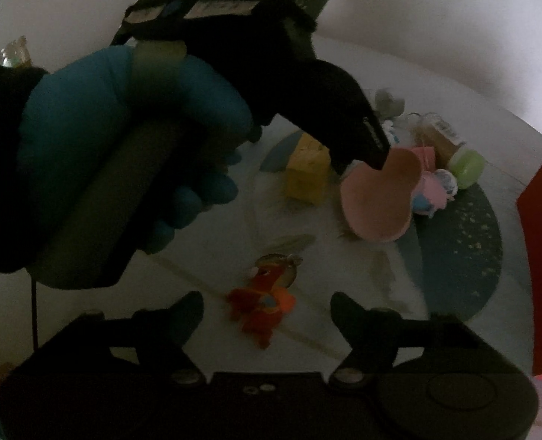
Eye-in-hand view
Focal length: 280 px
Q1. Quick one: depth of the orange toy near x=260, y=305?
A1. about 0.157 metres

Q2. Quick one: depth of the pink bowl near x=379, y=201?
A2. about 0.195 metres

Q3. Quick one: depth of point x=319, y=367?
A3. about 0.148 metres

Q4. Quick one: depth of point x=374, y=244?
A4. about 0.201 metres

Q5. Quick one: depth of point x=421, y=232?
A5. about 0.207 metres

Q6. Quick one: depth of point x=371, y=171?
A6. about 0.207 metres

